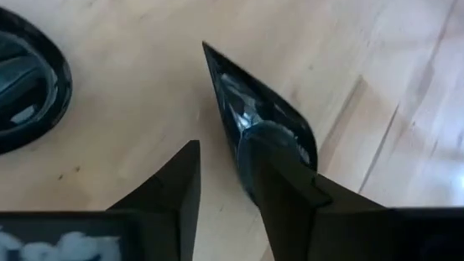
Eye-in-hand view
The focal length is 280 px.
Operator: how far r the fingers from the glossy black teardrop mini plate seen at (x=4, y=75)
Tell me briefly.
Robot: Approximately 8.6 cm.
